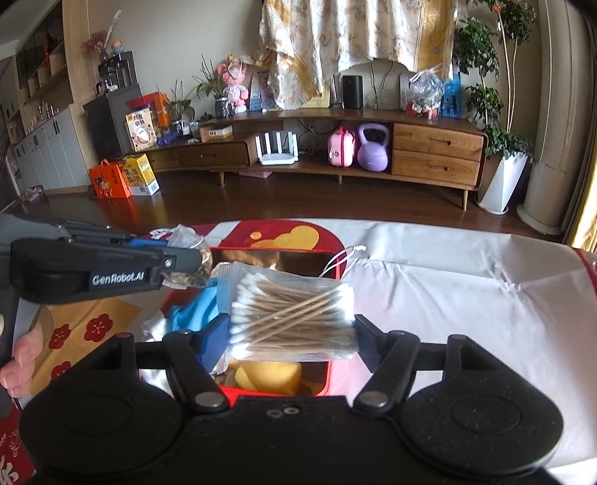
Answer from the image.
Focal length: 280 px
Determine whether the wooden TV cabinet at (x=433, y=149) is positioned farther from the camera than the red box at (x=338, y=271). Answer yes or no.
yes

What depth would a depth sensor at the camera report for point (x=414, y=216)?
Looking through the camera, point (x=414, y=216) is about 1346 mm away.

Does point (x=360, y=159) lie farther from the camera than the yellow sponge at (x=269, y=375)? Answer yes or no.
yes

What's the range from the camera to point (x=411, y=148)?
The picture puts point (x=411, y=148) at a depth of 1250 mm.

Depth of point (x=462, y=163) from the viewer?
From the lens, point (x=462, y=163) is about 1188 mm away.

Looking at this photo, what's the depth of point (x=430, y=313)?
Point (x=430, y=313) is at a depth of 299 mm.

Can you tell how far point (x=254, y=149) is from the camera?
Relative to the camera, point (x=254, y=149) sits at a depth of 1605 mm.

